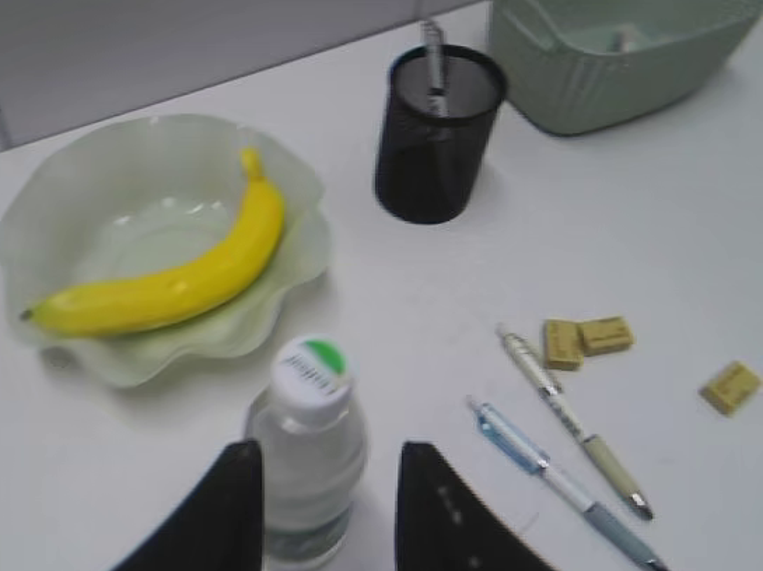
What is the forward (approach-axis) distance from the jaw tips to the plate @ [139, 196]? I need it in cm. Answer in JSON.
Answer: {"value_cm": 40.8}
How deep is the blue-grey click pen @ [493, 424] relative to the fingertips, in the gripper's pointing direction? I need it in cm. Answer in JSON.
Answer: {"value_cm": 26.7}
Fingertips to the banana: how far? I need it in cm. Answer in JSON.
Answer: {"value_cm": 33.0}
What distance along the pointing axis separates the jaws from the beige pen @ [518, 347]? I need it in cm. Answer in JSON.
Answer: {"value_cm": 31.2}
Lateral shift needed to align the end effector with the beige pen @ [518, 347]? I need it in cm. Answer in JSON. Use signs: + is left.
Answer: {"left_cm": -12.8}
Where does the plate sit, left or right, with respect to the gripper? Answer in JSON.
Answer: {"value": "left"}
how far left-right is the blue-grey click pen @ [493, 424] relative to the hand
I need it in cm. Answer in JSON. Count left as positive.
Answer: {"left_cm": -10.4}
